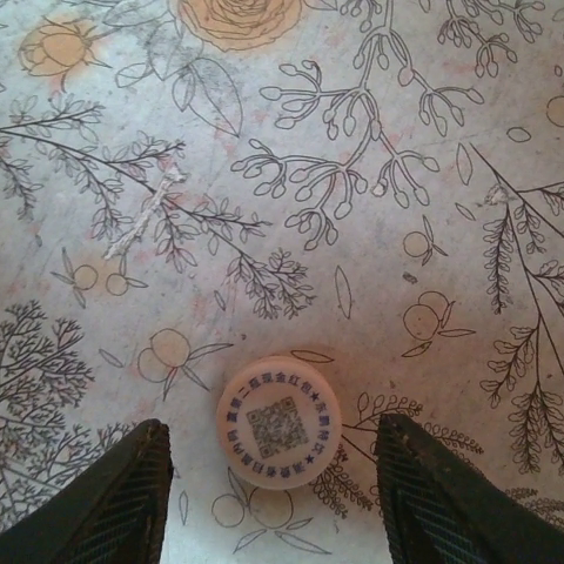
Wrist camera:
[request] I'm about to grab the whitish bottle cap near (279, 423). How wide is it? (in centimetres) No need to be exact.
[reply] 3 cm.
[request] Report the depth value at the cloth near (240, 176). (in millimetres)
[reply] 125 mm.
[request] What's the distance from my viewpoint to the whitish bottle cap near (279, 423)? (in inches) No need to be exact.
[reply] 4 in.
